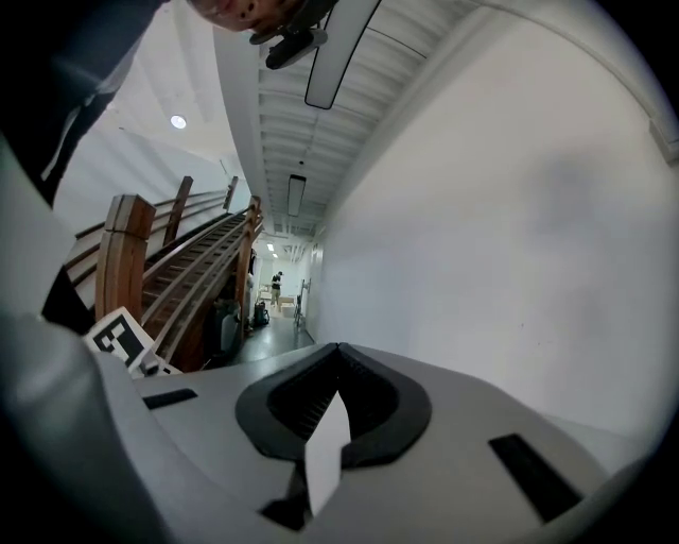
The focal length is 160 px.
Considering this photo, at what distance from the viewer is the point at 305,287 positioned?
344.1 centimetres

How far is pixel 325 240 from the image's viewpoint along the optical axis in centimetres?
250.5

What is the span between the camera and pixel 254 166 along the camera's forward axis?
1555mm

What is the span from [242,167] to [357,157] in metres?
1.33

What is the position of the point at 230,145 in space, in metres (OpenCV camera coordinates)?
(-2.175, -2.472, 2.384)

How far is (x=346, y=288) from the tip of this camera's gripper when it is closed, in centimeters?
137.4

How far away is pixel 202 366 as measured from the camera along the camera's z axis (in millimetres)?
1257

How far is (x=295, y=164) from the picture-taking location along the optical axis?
1.78 metres

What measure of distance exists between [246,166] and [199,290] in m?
1.47

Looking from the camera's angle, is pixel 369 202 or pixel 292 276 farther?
pixel 292 276

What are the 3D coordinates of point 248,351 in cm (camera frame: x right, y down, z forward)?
(-122.2, 112.1, 186.8)

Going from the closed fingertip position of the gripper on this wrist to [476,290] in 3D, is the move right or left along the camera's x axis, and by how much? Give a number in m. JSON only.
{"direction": "right", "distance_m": 0.433}

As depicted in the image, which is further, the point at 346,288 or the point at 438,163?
the point at 346,288

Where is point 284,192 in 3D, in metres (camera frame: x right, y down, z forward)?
(-0.910, -1.264, 2.480)

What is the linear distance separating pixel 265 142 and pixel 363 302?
74.65 inches

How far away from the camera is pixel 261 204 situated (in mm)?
2525

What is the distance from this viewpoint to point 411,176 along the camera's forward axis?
0.75 m

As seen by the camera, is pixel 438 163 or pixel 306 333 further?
pixel 306 333

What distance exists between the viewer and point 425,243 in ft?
2.10

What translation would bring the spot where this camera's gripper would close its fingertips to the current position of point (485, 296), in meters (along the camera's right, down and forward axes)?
(0.441, 0.032, 0.270)

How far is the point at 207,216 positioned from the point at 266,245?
1570 mm

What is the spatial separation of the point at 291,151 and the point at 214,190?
110.38 inches

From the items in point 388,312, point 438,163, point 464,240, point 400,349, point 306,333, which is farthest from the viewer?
point 306,333

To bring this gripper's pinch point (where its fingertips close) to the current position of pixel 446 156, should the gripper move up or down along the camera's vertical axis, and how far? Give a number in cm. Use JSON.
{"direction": "up", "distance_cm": 52.1}

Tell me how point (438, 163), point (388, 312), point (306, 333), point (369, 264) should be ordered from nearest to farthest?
1. point (438, 163)
2. point (388, 312)
3. point (369, 264)
4. point (306, 333)

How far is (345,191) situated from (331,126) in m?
0.76

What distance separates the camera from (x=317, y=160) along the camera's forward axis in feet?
5.61
